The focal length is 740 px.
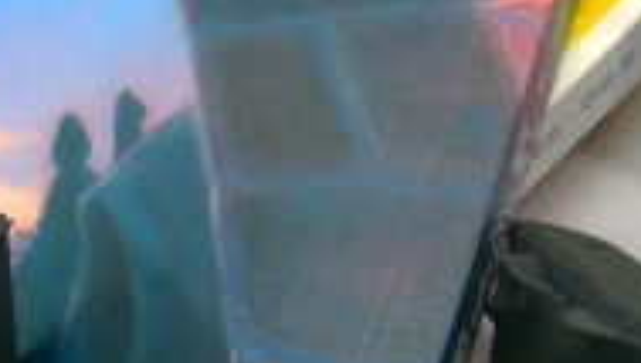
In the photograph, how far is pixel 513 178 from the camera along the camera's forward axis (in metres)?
0.096

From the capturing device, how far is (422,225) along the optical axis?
9.0 cm

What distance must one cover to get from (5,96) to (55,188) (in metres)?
0.033

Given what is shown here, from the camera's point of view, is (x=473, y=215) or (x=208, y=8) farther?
(x=208, y=8)

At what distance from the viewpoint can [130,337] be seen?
0.339 feet

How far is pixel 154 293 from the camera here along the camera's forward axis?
107mm

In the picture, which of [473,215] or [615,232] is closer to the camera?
[473,215]

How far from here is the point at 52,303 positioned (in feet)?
0.344

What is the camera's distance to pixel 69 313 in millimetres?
102

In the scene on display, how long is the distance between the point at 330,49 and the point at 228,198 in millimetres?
30

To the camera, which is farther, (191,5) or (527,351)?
(191,5)

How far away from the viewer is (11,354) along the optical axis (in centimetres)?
8.7

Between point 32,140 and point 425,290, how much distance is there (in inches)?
3.39

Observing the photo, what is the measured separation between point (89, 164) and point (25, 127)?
21 millimetres

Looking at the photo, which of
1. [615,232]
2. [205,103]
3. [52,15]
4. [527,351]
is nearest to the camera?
[527,351]

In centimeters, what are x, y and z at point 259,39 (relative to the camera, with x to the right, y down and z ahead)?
(-1.0, -2.3, 12.3)

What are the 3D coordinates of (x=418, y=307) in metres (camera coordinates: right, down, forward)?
(0.010, 0.014, 0.083)

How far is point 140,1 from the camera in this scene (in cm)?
15.1

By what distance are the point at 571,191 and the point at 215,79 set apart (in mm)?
68

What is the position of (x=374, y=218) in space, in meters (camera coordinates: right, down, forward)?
(0.006, 0.005, 0.092)

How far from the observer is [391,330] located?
0.271 feet

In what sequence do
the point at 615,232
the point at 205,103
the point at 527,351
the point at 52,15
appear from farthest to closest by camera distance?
the point at 52,15, the point at 615,232, the point at 205,103, the point at 527,351

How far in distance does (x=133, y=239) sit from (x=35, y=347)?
0.022 meters
